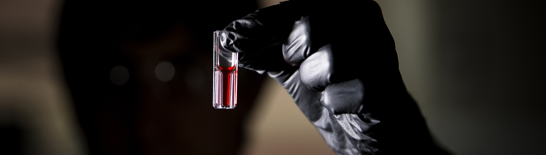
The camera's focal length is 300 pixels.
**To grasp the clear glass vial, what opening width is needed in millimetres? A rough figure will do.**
13 millimeters

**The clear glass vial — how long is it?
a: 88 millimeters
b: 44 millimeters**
b

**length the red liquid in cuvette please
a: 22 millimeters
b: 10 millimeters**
a

